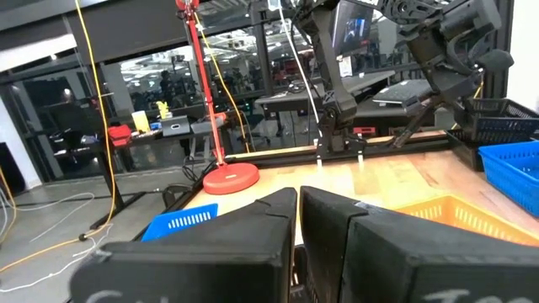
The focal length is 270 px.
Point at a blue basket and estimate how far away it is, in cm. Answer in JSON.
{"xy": [169, 222], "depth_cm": 47.3}
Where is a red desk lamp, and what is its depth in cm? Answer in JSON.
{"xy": [232, 178], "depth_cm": 67.8}
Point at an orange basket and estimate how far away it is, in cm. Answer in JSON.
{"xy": [444, 209], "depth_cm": 37.6}
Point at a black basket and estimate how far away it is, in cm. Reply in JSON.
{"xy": [506, 122], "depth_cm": 51.6}
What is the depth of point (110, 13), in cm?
280.6
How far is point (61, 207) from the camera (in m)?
2.841
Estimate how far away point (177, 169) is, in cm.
338.4
